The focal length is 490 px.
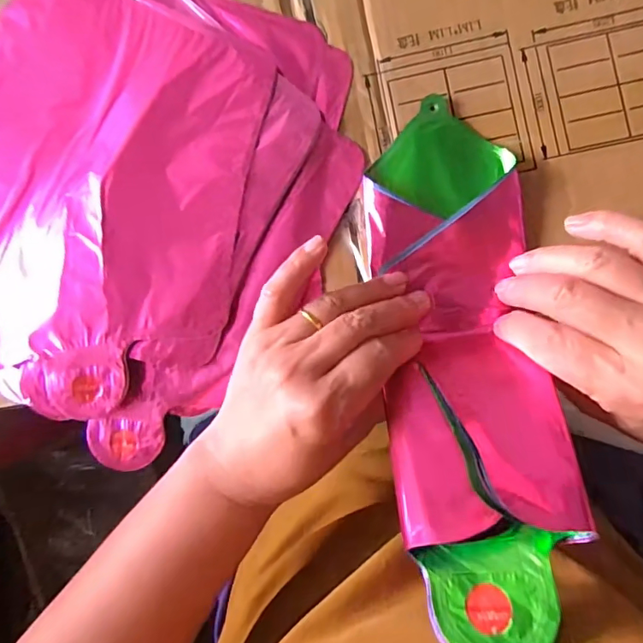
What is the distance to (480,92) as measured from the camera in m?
0.268

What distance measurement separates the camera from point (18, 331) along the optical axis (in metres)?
0.278

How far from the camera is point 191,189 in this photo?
27.3 cm

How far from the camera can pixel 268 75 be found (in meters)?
0.276

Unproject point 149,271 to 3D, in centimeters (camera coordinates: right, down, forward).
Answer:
(-9.5, -2.8, 27.2)

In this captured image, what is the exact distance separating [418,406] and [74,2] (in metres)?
0.310

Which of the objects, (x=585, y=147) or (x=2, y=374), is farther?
(x=2, y=374)

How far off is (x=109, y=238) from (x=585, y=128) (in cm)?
27.0

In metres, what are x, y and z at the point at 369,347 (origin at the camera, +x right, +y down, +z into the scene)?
(0.023, 0.012, 0.227)

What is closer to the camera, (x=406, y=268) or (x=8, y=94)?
(x=406, y=268)

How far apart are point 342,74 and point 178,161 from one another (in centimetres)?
10.6

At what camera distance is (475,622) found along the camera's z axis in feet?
0.563

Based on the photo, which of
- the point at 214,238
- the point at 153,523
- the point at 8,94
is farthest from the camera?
the point at 8,94

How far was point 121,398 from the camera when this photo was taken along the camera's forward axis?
10.91 inches

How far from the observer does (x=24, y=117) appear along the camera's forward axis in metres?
0.295

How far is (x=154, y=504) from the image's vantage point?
25.1cm

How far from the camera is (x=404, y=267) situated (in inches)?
10.56

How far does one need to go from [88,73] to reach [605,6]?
297mm

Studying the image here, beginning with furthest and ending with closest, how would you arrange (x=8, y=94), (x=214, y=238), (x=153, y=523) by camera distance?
(x=8, y=94), (x=214, y=238), (x=153, y=523)

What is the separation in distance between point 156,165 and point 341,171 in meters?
0.104

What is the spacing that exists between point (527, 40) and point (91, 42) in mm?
253

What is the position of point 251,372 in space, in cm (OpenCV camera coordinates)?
(-3.3, 2.4, 23.6)
